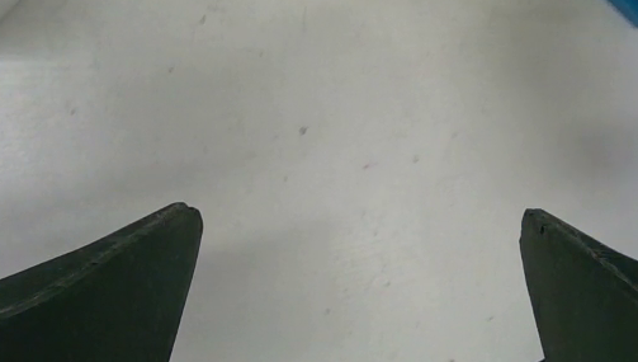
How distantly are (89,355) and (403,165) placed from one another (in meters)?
0.305

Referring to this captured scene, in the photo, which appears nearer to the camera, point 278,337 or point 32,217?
point 32,217

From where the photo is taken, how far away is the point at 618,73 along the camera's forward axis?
0.535 m

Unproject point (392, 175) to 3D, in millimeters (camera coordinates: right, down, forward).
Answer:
(52, -4, 380)

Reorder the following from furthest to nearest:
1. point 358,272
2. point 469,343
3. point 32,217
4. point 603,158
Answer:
point 603,158 > point 469,343 > point 358,272 > point 32,217

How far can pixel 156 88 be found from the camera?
296mm

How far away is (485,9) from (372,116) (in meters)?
0.147

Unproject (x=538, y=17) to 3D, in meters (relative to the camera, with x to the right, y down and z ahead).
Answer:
(0.195, -0.145, 0.464)

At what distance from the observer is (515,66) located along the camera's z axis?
1.470ft

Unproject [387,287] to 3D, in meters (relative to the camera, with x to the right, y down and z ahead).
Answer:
(0.048, 0.073, 0.379)

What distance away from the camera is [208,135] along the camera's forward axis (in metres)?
0.311

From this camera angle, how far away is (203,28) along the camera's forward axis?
1.011 feet

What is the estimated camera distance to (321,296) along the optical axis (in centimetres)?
35.2

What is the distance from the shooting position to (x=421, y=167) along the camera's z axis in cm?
39.4

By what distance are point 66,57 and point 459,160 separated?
0.894 ft

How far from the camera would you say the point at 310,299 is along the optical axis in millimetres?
348

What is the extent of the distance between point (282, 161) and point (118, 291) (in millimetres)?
229

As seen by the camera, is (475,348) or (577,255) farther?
(475,348)

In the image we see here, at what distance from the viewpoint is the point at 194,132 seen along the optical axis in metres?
0.307

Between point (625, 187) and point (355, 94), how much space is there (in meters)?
0.355

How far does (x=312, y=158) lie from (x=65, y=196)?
0.454 feet

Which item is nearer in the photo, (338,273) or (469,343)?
(338,273)

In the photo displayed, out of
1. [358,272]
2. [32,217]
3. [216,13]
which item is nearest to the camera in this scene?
[32,217]
